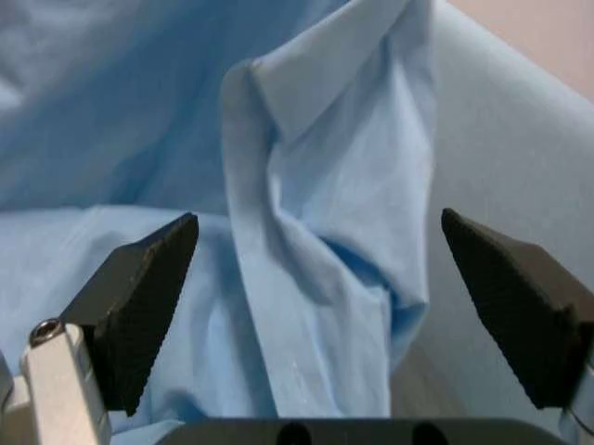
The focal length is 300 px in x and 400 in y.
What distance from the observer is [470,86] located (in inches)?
19.40

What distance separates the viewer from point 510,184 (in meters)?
0.457

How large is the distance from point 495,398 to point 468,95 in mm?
364

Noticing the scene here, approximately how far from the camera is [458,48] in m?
0.508

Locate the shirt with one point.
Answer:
(320, 213)

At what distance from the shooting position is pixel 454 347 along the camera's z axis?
1.647 feet

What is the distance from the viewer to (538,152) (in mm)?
441

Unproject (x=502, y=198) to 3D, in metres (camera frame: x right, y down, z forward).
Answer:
(0.321, -0.025, 0.462)

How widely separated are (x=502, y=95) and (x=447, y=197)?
0.142 meters

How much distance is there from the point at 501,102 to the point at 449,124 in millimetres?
75

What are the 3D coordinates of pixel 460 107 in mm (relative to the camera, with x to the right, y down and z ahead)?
(276, -141, 498)

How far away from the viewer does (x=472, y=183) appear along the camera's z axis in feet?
1.590

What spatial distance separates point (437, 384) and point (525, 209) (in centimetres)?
25.3

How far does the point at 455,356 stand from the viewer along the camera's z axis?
501 mm

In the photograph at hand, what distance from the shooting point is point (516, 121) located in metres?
0.459
